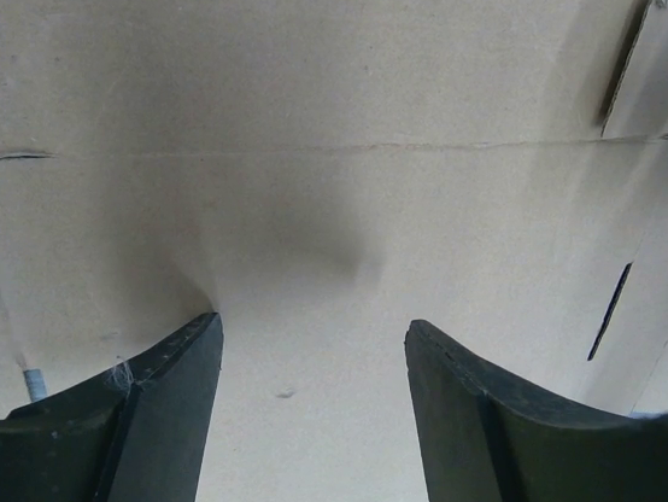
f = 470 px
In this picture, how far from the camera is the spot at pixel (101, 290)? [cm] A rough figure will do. 13
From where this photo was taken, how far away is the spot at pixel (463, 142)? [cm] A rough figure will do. 16
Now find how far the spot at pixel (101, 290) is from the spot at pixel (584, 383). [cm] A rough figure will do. 26
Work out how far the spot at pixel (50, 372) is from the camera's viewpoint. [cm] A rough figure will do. 13
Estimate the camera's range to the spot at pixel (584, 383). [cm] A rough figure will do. 27
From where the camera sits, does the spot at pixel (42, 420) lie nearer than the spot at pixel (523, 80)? yep
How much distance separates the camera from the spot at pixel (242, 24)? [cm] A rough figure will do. 12
